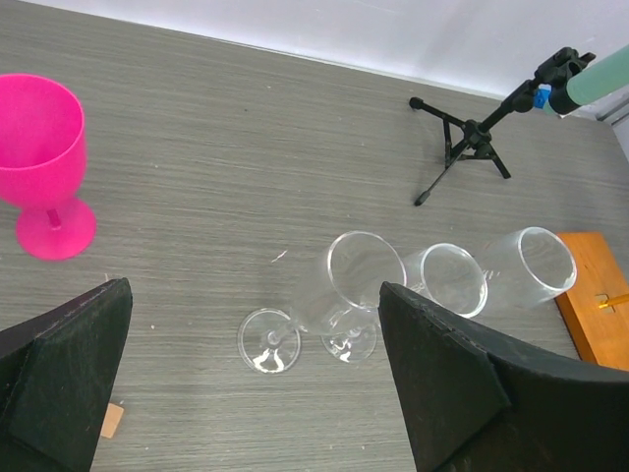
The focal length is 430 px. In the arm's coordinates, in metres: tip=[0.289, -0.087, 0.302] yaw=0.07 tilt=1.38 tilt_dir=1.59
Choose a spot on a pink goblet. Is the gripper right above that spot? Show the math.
Pink goblet: pixel (17, 115)
Going straight down, the gripper lands at: (173, 399)
Gap right in the image ≈ -0.151 m
Gap up in the image ≈ 0.182 m
Image right, in the arm's axes = (cos(yaw), sin(yaw)) = (cos(0.07), sin(0.07)) = (0.998, 0.070)
Image up, in the arm's axes = (-sin(yaw), cos(yaw)) = (-0.070, 0.998)
Move = gap right × image right + gap up × image up = -0.151 × (0.998, 0.070) + 0.182 × (-0.070, 0.998) = (-0.163, 0.171) m
Target = tip + move = (0.289, -0.087) + (-0.163, 0.171) = (0.126, 0.084) m
Distance to move = √((-0.163)² + 0.171²) = 0.236 m
Lined up (within 0.02 m)? 0.236 ≥ 0.02, so no
